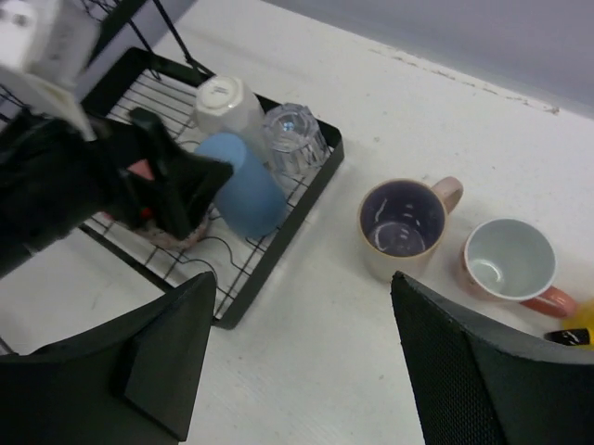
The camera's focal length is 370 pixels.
(1) Sweeping across the picture rightward, which of the beige ceramic mug at column 403, row 212 or the blue cup at column 251, row 203 gets touched last?
Solution: the beige ceramic mug
(2) Which side of the beige ceramic mug at column 403, row 212 needs a block so the blue cup at column 251, row 203 can't slide sideways into it, left or right, from the camera's view?
Solution: left
(3) Swinging the camera left or right would put the white ceramic cup at column 508, row 259 farther from the centre of view. Which is it?
Solution: left
